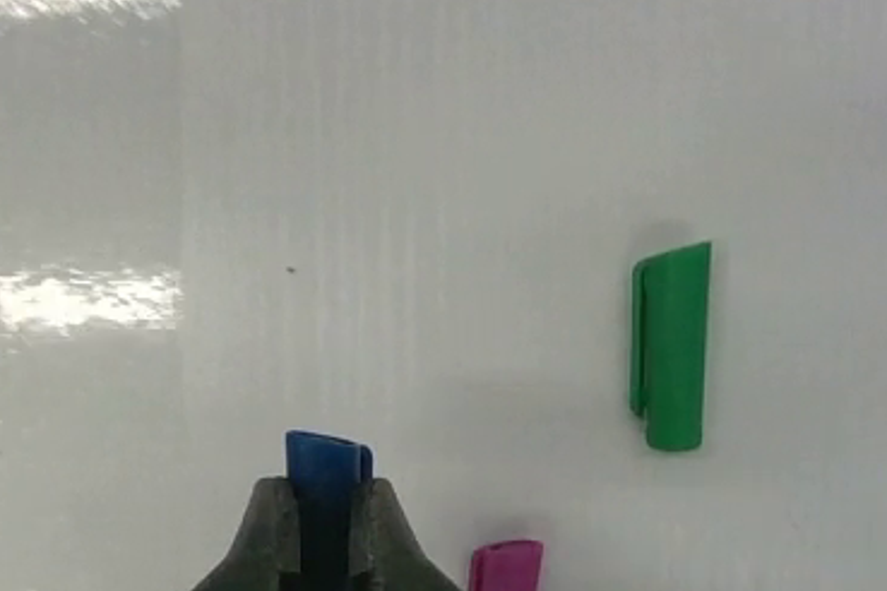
Input: Tell me the width of the green cap at pixel [671, 344] in the real world. I need it in centimetres.
Output: 1.4 cm
Input: Could you work out the distance between the green cap at pixel [671, 344] and the blue cap at pixel [325, 464]?
a: 2.7 cm
b: 8.1 cm
c: 4.7 cm
d: 1.6 cm
Output: b
Input: Which lies at the greater depth: the green cap at pixel [671, 344] or the blue cap at pixel [325, 464]?
a: the blue cap
b: the green cap
Output: b
Input: Longest side of the green cap at pixel [671, 344] — how long?
a: 2.1 cm
b: 3.9 cm
Output: b
Input: what depth is the purple cap at pixel [505, 584] at
a: 40.9 cm
b: 19.4 cm
Output: b
